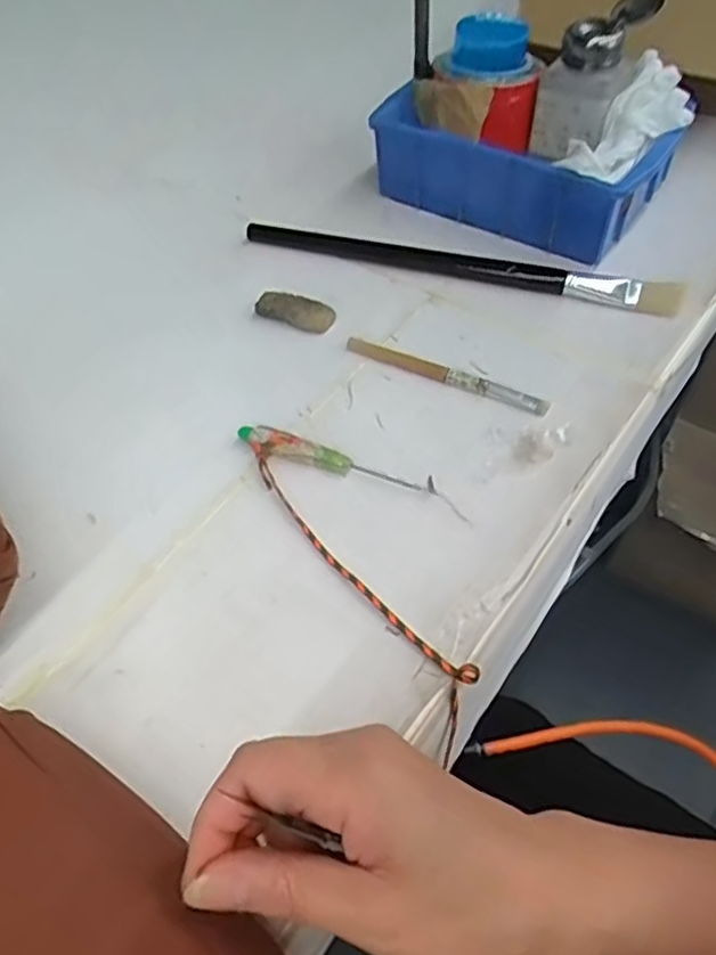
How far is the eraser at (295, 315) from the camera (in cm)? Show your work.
Edges: (257, 299), (333, 323)
Physical size across the line of sight ≈ 5.3 cm
Size in the image = √((333 − 257)² + (323 − 299)²) = 80 px
Focal length ≈ 740 px
Depth = focal length × physical size ÷ size in the image = 740 × 5.3 ÷ 80 = 49.0 cm
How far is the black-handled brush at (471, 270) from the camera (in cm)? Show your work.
Edges: (248, 239), (681, 301)
Physical size across the line of sight ≈ 29.8 cm
Size in the image = √((681 − 248)² + (301 − 239)²) = 437 px
Depth = focal length × physical size ÷ size in the image = 740 × 29.8 ÷ 437 = 50.5 cm
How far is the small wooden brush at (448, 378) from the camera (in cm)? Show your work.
Edges: (348, 341), (548, 410)
Physical size across the line of sight ≈ 12.7 cm
Size in the image = √((548 − 348)² + (410 − 341)²) = 212 px
Depth = focal length × physical size ÷ size in the image = 740 × 12.7 ÷ 212 = 44.3 cm
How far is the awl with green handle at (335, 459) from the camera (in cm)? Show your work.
Edges: (237, 431), (437, 493)
Physical size across the line of sight ≈ 11.5 cm
Size in the image = √((437 − 237)² + (493 − 431)²) = 209 px
Depth = focal length × physical size ÷ size in the image = 740 × 11.5 ÷ 209 = 40.7 cm
